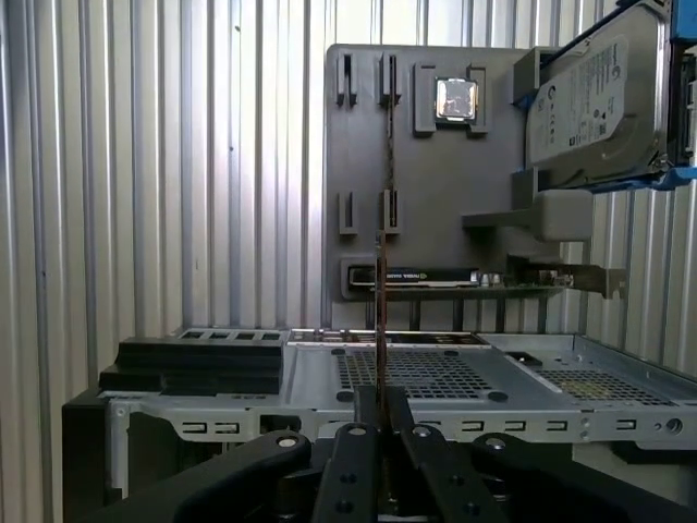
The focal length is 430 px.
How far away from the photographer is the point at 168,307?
36.4 centimetres

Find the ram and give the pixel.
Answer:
(380, 316)

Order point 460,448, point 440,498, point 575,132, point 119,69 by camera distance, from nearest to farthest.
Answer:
point 440,498 < point 460,448 < point 575,132 < point 119,69

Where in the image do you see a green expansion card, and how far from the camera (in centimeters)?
(468, 280), 30.2 centimeters

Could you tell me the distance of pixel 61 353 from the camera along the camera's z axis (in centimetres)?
36.0

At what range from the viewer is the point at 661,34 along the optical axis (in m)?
0.228

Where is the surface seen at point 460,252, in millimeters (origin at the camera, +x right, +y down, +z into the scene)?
(96, -12, 372)

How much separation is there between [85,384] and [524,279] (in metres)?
0.378

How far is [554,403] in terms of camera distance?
8.84 inches

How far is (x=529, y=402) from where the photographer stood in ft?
0.739

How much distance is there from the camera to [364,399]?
146 millimetres

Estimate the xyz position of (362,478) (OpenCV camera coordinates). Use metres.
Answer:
(0.003, 0.043, 0.087)

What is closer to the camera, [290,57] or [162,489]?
[162,489]

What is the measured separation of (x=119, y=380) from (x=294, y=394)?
0.088 m

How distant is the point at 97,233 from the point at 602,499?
0.383m

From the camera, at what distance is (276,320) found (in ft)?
1.220

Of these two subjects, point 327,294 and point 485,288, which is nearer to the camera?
point 485,288

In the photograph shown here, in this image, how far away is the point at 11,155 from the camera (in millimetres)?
346
